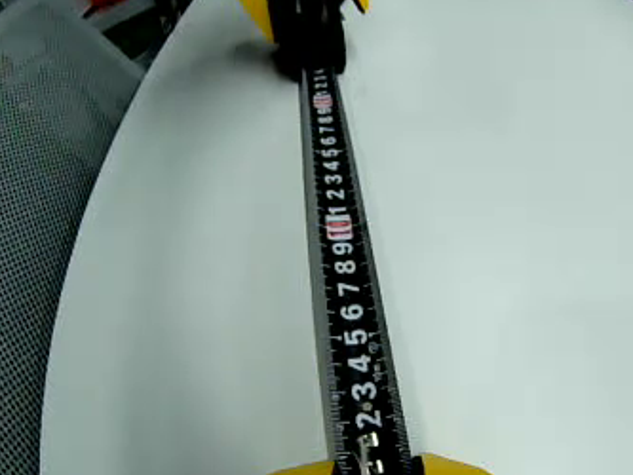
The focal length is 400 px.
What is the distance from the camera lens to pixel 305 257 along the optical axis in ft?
0.57

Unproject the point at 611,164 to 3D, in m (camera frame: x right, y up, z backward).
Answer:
(0.154, 0.042, -0.170)

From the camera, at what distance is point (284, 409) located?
138mm

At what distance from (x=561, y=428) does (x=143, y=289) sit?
0.623 ft

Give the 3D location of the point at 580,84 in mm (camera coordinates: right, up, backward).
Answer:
(170, 106, -211)

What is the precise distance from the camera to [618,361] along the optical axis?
4.58 inches

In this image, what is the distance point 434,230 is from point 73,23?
0.38 metres

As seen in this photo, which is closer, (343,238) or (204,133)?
(343,238)

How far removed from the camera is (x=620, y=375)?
113 millimetres

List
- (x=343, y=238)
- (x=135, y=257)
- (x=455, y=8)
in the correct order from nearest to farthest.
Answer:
(x=343, y=238) < (x=135, y=257) < (x=455, y=8)

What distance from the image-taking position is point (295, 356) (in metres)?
0.15

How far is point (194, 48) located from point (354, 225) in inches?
10.86

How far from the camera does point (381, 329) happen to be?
140mm

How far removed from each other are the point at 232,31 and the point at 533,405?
37.7 centimetres

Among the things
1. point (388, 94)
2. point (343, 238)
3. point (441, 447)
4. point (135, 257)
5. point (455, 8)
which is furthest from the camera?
point (455, 8)

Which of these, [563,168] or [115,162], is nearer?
[563,168]

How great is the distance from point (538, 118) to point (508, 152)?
3.9 centimetres

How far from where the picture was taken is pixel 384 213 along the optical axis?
0.589 ft

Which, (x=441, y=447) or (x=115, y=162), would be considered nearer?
(x=441, y=447)

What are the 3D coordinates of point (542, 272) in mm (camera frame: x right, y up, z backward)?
(92, -14, -146)

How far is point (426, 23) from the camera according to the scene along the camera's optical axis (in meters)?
0.28

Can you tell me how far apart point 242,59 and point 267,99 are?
7.3cm

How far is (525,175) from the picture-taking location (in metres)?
0.18
